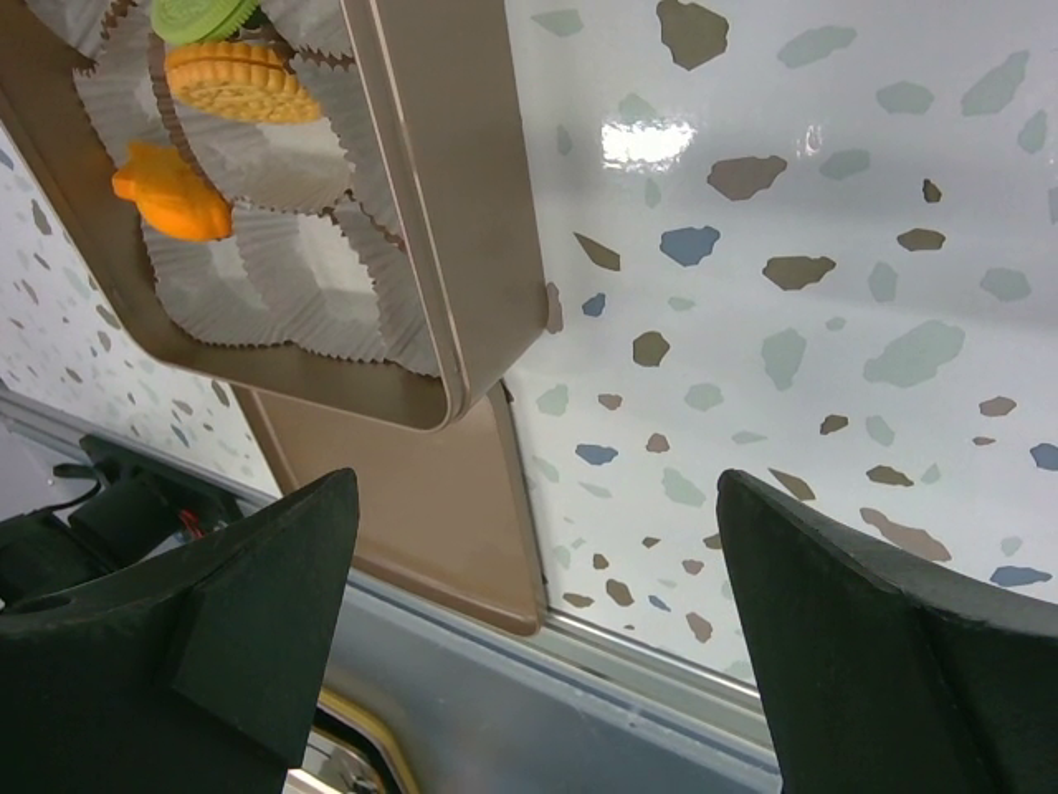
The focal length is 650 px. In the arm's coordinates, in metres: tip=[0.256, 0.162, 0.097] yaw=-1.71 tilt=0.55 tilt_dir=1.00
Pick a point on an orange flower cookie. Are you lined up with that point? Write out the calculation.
Orange flower cookie: pixel (237, 81)
Going straight down, the gripper lands at: (674, 313)
Error right in the image ≈ -0.128 m
Error up in the image ≈ 0.066 m
Image right, in the arm's axes = (cos(yaw), sin(yaw)) = (cos(-1.71), sin(-1.71)) = (-0.139, -0.990)
Image up, in the arm's axes = (-sin(yaw), cos(yaw)) = (0.990, -0.139)
Move = error right × image right + error up × image up = -0.128 × (-0.139, -0.990) + 0.066 × (0.990, -0.139) = (0.083, 0.118) m
Goal = tip + move = (0.256, 0.162) + (0.083, 0.118) = (0.339, 0.280) m
Distance to move = √(0.083² + 0.118²) = 0.144 m
Lined up (within 0.02 m)? 0.144 ≥ 0.02, so no
